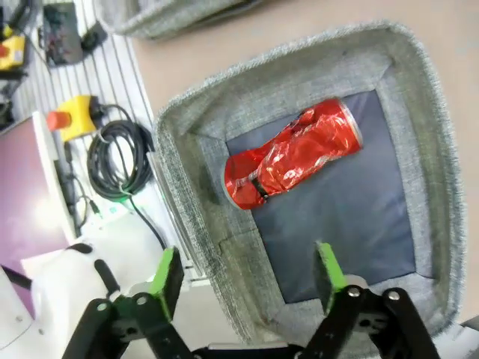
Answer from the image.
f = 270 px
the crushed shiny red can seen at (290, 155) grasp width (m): 0.049
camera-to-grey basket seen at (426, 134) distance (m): 0.199
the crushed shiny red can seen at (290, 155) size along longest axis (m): 0.131
